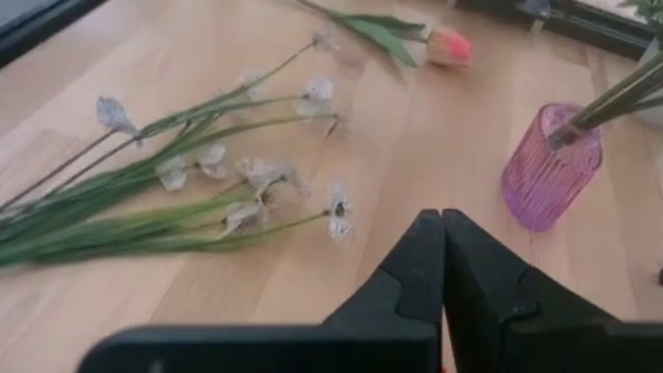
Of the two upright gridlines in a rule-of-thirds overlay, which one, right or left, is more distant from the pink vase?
left
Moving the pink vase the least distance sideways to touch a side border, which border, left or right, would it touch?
right
